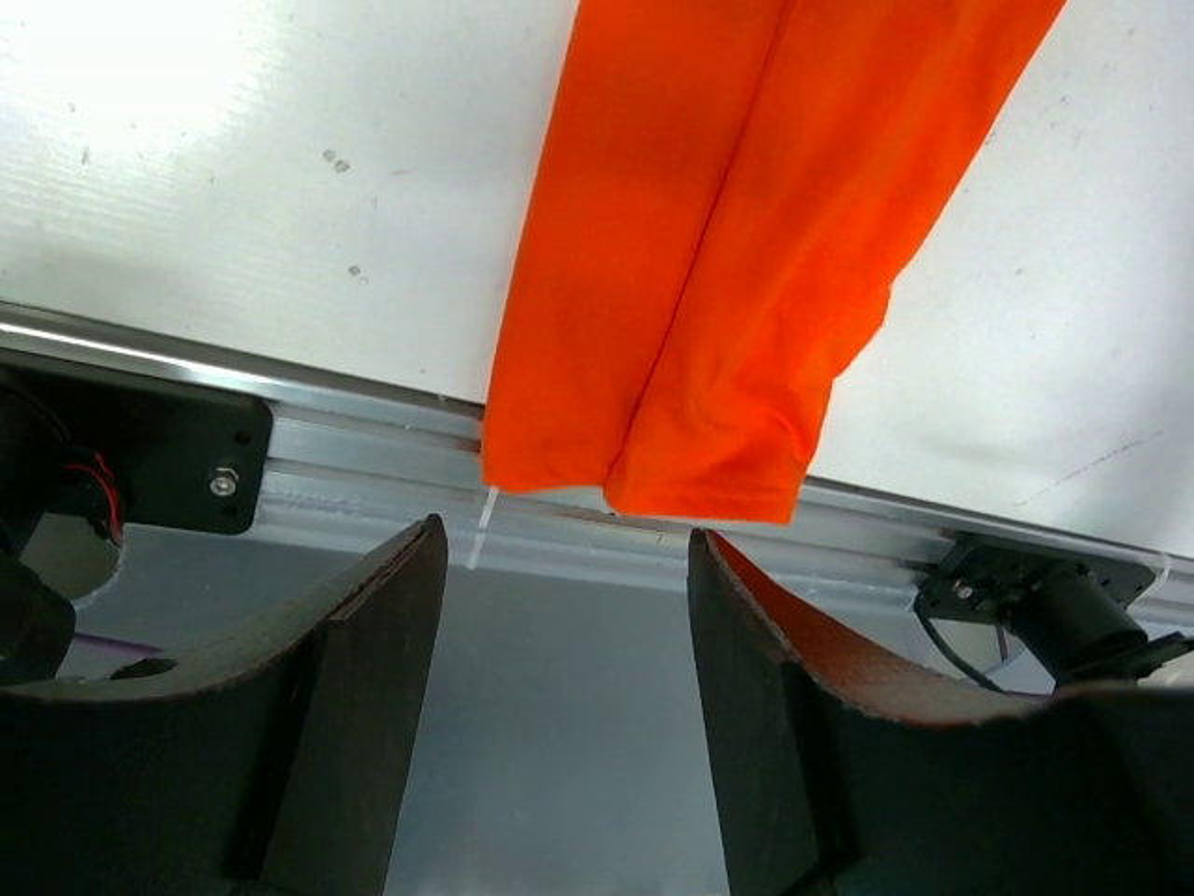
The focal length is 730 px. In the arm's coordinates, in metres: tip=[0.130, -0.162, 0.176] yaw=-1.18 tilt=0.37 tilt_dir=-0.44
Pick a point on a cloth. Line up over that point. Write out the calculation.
Cloth: at (752, 159)
Where the gripper would land: (462, 242)
Error right in the picture ~ 0.113 m
Error up in the picture ~ 0.028 m
Picture right, in the arm's axes = (cos(yaw), sin(yaw)) = (cos(-1.18), sin(-1.18)) = (0.381, -0.925)
Picture up, in the arm's axes = (-sin(yaw), cos(yaw)) = (0.925, 0.381)
Move = error right * picture right + error up * picture up = 0.113 * (0.381, -0.925) + 0.028 * (0.925, 0.381) = (0.069, -0.094) m
Goal = tip + move = (0.130, -0.162) + (0.069, -0.094) = (0.199, -0.256) m
Length of the move = sqrt(0.069**2 + (-0.094)**2) = 0.117 m
Lined up before moving (within 0.02 m)? 0.117 >= 0.02, so no
